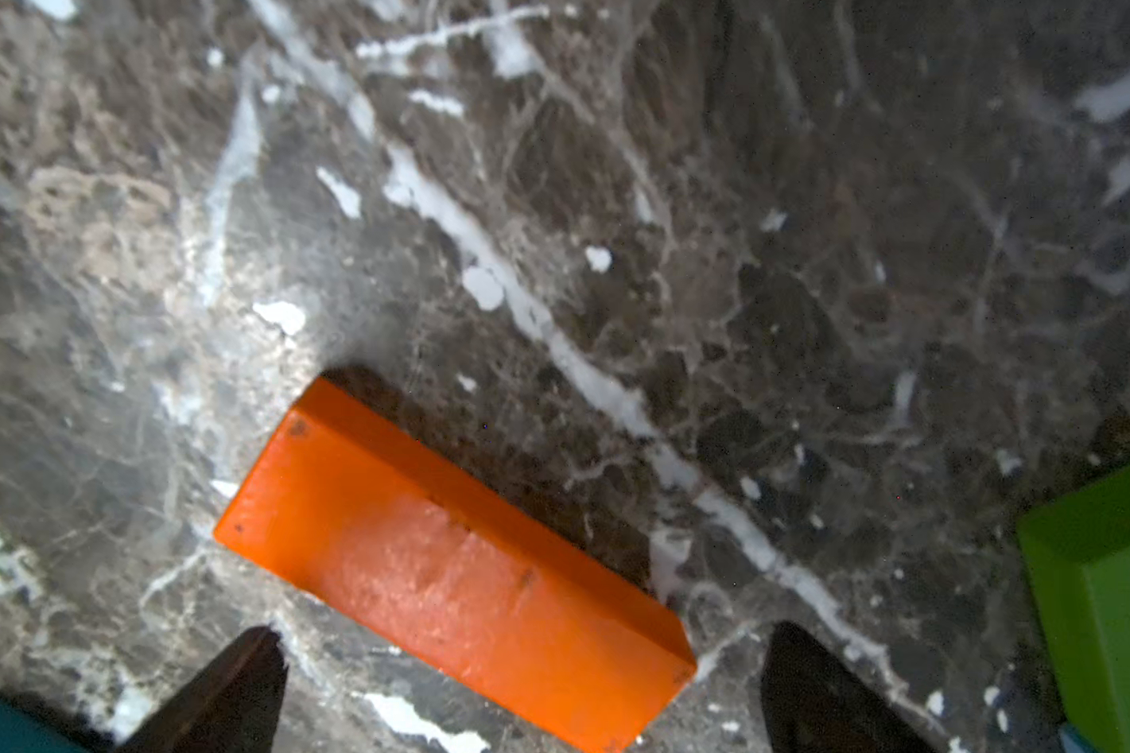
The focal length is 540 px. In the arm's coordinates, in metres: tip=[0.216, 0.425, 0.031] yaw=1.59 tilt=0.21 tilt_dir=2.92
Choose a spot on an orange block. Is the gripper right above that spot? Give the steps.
Orange block: at (460, 574)
Where the gripper would land: (515, 629)
Gap right in the picture ≈ -0.011 m
Gap up in the picture ≈ 0.012 m
Picture right, in the arm's axes = (cos(yaw), sin(yaw)) = (cos(1.59), sin(1.59)) = (-0.019, 1.000)
Picture up, in the arm's axes = (-sin(yaw), cos(yaw)) = (-1.000, -0.019)
Move = gap right × picture right + gap up × picture up = -0.011 × (-0.019, 1.000) + 0.012 × (-1.000, -0.019) = (-0.012, -0.011) m
Goal = tip + move = (0.216, 0.425) + (-0.012, -0.011) = (0.204, 0.414) m
Distance to move = √((-0.012)² + (-0.011)²) = 0.016 m
Lined up (within 0.02 m)? 0.016 < 0.02, so yes
